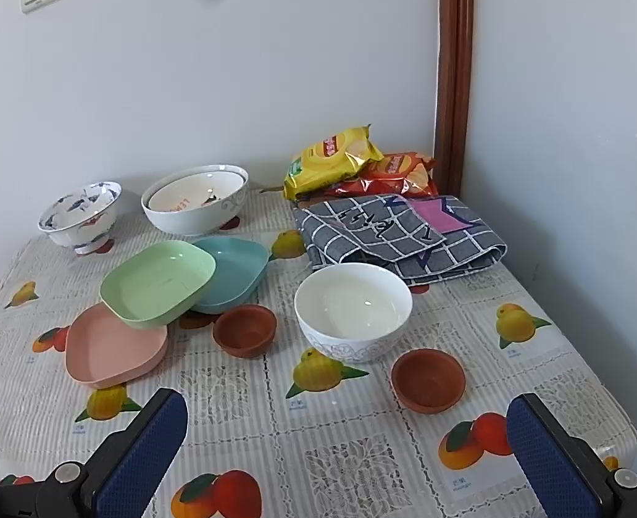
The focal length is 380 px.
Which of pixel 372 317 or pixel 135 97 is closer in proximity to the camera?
pixel 372 317

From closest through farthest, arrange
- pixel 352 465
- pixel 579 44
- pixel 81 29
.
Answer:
pixel 352 465, pixel 579 44, pixel 81 29

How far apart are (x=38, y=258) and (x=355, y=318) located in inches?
25.27

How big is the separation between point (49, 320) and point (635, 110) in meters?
0.872

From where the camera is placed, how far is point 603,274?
0.445 meters

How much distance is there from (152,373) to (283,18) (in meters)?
0.633

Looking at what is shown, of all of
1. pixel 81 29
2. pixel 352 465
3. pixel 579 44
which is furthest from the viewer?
pixel 81 29

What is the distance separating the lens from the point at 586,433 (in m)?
0.283

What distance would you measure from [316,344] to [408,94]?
608 millimetres

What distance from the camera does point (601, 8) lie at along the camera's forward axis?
0.326 metres

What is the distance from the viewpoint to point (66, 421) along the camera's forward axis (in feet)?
1.086

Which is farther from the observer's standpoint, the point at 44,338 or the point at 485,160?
the point at 485,160

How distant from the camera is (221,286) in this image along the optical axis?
0.503m

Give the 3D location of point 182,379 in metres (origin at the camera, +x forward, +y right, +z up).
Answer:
(0.385, -0.151, -0.129)

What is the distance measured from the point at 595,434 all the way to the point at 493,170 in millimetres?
543

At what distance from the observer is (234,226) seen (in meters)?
0.644

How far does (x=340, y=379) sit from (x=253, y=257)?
0.764 ft

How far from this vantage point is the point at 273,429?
13.00 inches

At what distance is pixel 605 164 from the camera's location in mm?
409

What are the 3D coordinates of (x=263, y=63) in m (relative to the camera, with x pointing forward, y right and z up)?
(0.656, -0.110, 0.373)

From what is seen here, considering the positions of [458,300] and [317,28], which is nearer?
[458,300]

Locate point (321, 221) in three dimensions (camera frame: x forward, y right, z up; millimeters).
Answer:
(529, 4, 52)

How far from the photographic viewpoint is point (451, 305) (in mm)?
453
